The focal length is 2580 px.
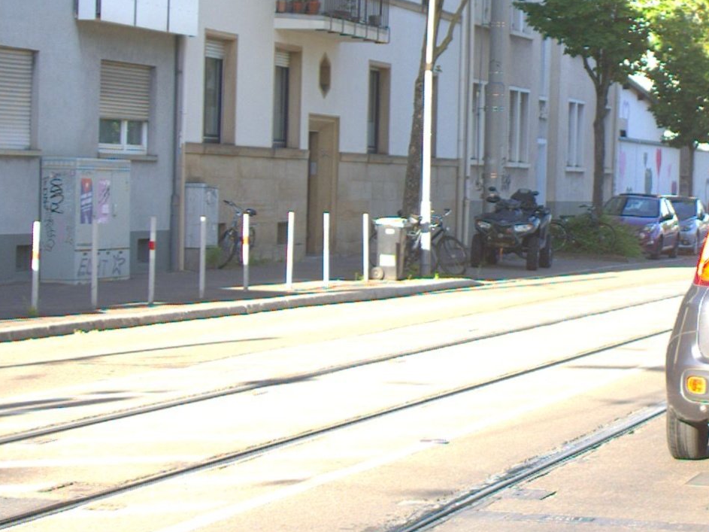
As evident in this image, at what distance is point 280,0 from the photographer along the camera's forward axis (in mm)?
42186

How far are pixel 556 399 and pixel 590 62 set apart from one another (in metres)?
48.4

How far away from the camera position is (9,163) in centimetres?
3229

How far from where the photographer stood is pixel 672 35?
56514 millimetres

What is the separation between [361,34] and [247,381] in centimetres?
2728

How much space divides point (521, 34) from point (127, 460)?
123 ft

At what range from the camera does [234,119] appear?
41323mm

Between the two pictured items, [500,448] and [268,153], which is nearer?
[500,448]

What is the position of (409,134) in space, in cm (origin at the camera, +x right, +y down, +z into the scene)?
(107, -255, 5029)

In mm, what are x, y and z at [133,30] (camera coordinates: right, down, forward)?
(-3103, -3287, 36083)

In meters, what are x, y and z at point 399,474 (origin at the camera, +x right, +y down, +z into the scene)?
(0.24, 1.08, 13.53)

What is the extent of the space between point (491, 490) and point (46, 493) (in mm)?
2262

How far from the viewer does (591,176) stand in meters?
67.0

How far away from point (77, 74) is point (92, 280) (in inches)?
110

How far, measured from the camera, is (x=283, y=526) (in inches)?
447

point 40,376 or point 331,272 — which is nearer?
point 40,376

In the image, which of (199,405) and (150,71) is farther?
(150,71)

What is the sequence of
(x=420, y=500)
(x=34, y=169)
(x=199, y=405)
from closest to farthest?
(x=420, y=500)
(x=199, y=405)
(x=34, y=169)

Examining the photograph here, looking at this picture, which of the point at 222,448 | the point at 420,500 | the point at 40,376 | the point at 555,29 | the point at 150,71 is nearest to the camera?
the point at 420,500

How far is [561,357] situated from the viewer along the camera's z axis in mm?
23046

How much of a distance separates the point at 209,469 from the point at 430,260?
2675 centimetres

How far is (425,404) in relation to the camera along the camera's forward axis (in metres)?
17.9

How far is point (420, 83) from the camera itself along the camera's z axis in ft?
166
